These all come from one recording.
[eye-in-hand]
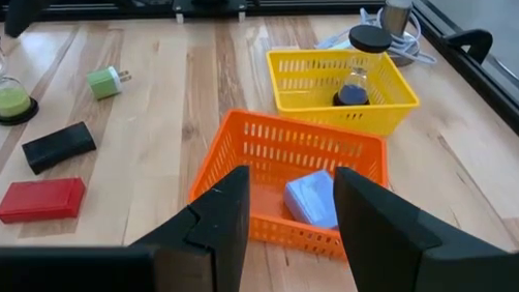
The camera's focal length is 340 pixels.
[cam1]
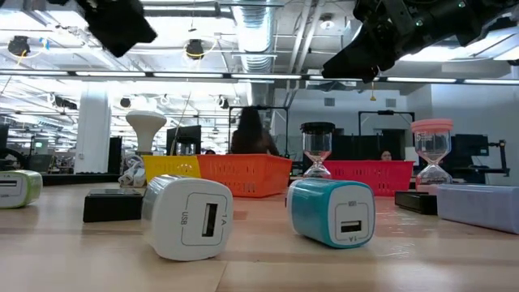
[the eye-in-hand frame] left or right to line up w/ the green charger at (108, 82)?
left
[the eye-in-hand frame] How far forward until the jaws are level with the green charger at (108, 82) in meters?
0.310
